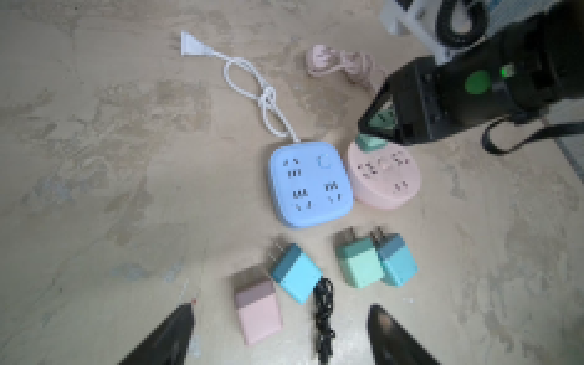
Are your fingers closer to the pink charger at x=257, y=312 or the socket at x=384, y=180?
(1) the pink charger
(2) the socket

1

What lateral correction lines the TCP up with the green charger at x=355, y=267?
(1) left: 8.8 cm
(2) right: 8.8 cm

2

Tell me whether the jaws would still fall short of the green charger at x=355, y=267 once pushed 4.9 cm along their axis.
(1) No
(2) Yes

2

